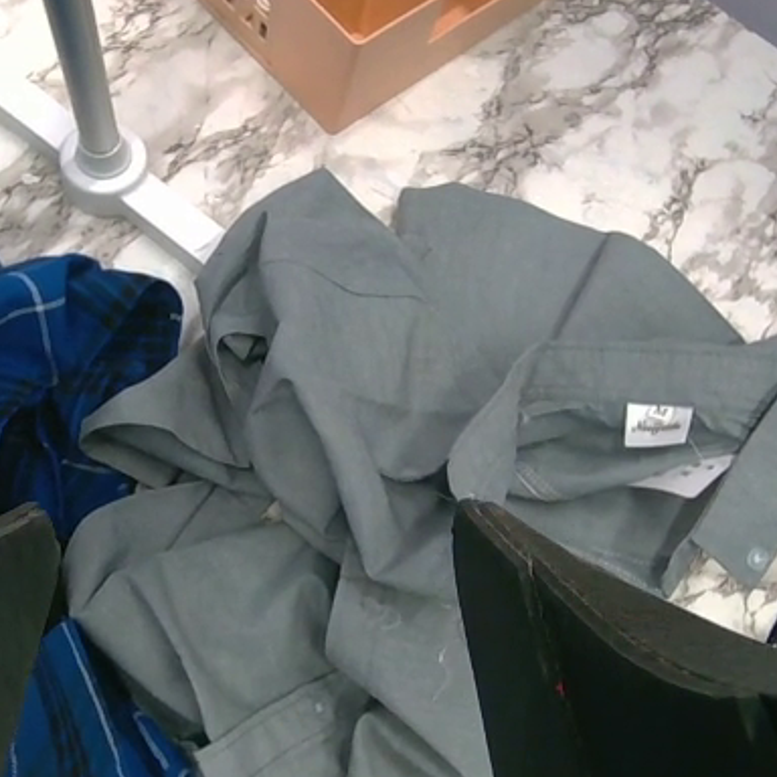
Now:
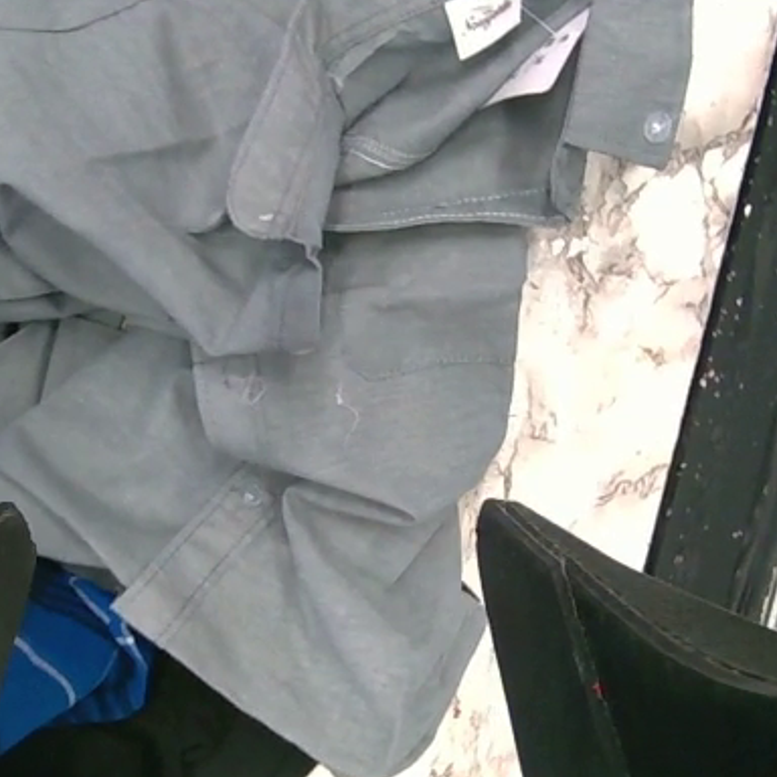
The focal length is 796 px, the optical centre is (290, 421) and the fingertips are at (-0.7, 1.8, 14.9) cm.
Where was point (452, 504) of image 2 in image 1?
out of view
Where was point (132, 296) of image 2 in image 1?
[310, 501]
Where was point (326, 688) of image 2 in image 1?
out of view
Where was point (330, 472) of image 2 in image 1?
[416, 716]
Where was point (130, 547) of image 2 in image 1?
[218, 707]
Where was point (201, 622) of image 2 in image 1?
out of view
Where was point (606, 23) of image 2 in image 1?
[746, 471]
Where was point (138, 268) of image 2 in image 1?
[351, 485]
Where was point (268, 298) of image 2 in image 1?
[440, 553]
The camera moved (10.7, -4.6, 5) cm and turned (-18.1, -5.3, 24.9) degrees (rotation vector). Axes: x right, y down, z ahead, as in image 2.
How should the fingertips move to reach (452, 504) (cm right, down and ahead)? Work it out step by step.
Same point in image 1: out of view, so can't triangulate
Depth by eye ≈ 39.3 cm
Right of the camera = (x − centre x) × depth ÷ focal length = (452 − 290) × 39.3 ÷ 796 = 8.0 cm
Down from the camera = (y − centre y) × depth ÷ focal length = (504 − 421) × 39.3 ÷ 796 = 4.1 cm
From the fingertips = (right, down, depth) − fingertips = (8.0, 4.1, 39.3) − (-0.7, 1.8, 14.9) = (8.7, 2.3, 24.4) cm
If I closed now, would that point be between the fingertips? no
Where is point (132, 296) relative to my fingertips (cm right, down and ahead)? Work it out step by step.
Same point in image 1: (310, 501)
Lens distortion: small
With the camera's turn undone = (310, 501) rotated by (18.1, 5.3, -24.9) degrees = (361, 221)
Disparity in x = 361 − 132 = 229 px
Pixels from centre = 361 − 290 = 71 px
Depth = (focal length × move right − pixels from centre × move ahead) ÷ disparity = (796 × 10.7 − 71 × 5) ÷ 229 = (8517.2 − 355) ÷ 229 = 8162.2 ÷ 229 = 35.6 cm
Right of the camera = (x − centre x) × depth ÷ focal length = (132 − 290) × 35.6 ÷ 796 = -7.1 cm
Down from the camera = (y − centre y) × depth ÷ focal length = (296 − 421) × 35.6 ÷ 796 = -5.6 cm
From the fingertips = (right, down, depth) − fingertips = (-7.1, -5.6, 35.6) − (-0.7, 1.8, 14.9) = (-6.4, -7.4, 20.7) cm
If I closed now, would that point be between the fingertips? no
